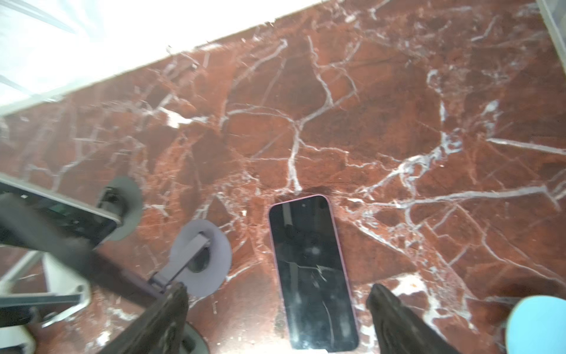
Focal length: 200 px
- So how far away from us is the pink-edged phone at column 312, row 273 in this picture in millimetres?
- 212 millimetres
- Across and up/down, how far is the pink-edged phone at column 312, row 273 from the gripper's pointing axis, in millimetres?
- Right: 37 millimetres, then down: 91 millimetres
